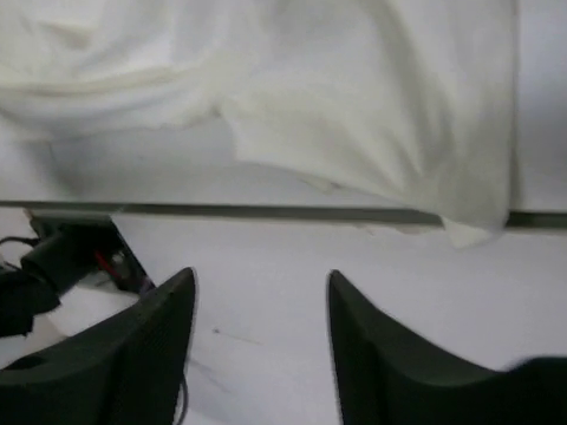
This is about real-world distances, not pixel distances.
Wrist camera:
From the spot at pixel [278, 47], how far is the spot at pixel [83, 6]? No need to be exact. Use a full sentence.
The Euclidean distance from the spot at pixel [278, 47] to the spot at pixel [83, 6] measures 15 cm.

The spot at pixel [162, 52] is how far from the camera? No need to be exact. Use a full sentence.
The estimated depth of the spot at pixel [162, 52] from the camera is 30 cm.

What distance is the spot at pixel [278, 47] from the camera at? No need to be exact. Tell me briefly.
The depth of the spot at pixel [278, 47] is 25 cm.

If I'm looking through this camera, how far away is the spot at pixel [142, 87]? No need to be exact. Use a full sentence.
Relative to the camera, the spot at pixel [142, 87] sits at a depth of 33 cm.

What is the distance between the spot at pixel [162, 52] and the spot at pixel [142, 87], measured point to point? No need to be exact. Use a full sentence.
A string stretched from the spot at pixel [162, 52] to the spot at pixel [142, 87] would measure 4 cm.

What's the as-the-crow-flies distance from the spot at pixel [111, 98] to the spot at pixel [388, 396]? No need to be exact. Use a full sentence.
The direct distance between the spot at pixel [111, 98] and the spot at pixel [388, 396] works out to 34 cm.

